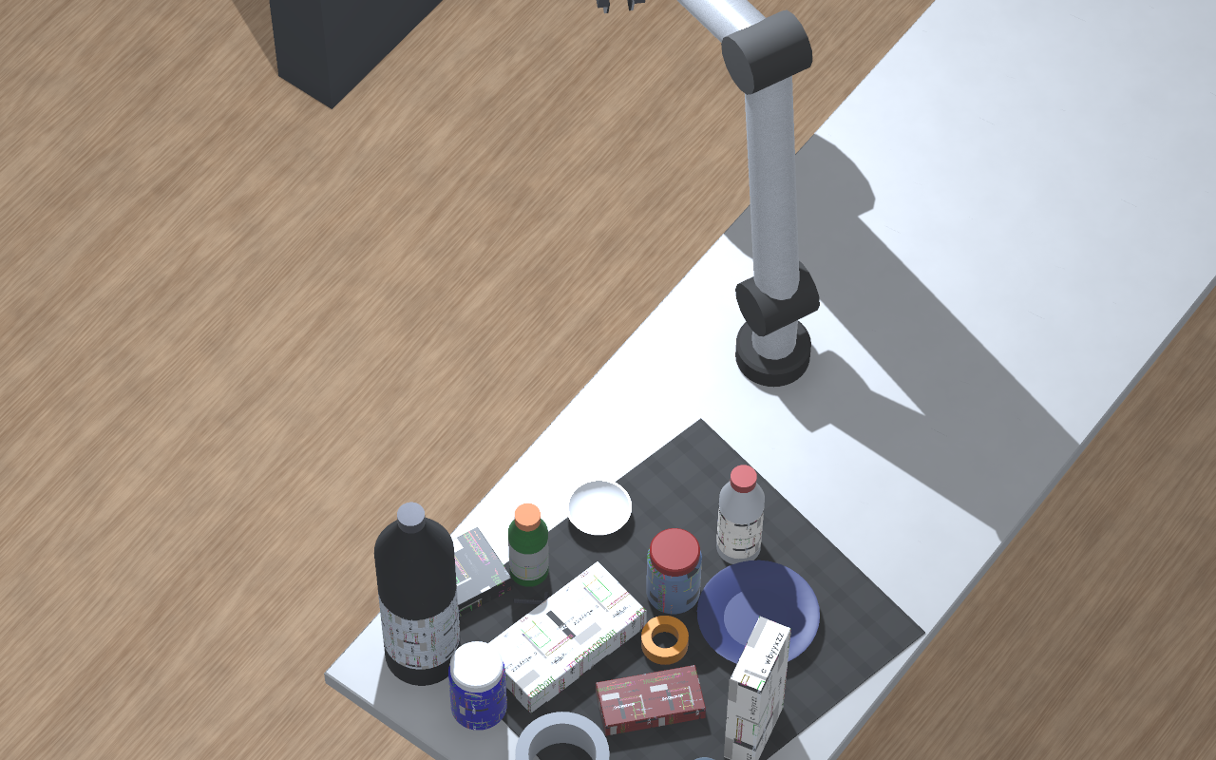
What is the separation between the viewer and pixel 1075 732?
4571 millimetres

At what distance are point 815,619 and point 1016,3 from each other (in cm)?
98.2

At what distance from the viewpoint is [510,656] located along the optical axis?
3.82m

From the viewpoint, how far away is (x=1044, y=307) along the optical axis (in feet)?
13.57

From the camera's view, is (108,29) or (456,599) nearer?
(456,599)

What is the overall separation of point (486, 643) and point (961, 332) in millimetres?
764

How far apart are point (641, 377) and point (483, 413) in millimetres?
805

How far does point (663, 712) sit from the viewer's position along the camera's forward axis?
3.80 m

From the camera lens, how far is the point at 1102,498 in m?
4.78

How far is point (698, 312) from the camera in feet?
13.55

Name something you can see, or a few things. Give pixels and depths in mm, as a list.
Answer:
- bottle (417, 597): 3670 mm

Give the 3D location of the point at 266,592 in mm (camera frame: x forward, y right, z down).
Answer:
(4686, -478, 297)

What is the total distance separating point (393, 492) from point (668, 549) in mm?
1022

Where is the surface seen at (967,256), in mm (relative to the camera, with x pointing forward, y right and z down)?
(4179, 449, -155)

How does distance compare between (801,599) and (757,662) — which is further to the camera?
(801,599)

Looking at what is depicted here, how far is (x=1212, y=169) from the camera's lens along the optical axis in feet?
13.96

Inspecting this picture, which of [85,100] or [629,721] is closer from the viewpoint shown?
[629,721]

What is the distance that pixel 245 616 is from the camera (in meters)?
4.67
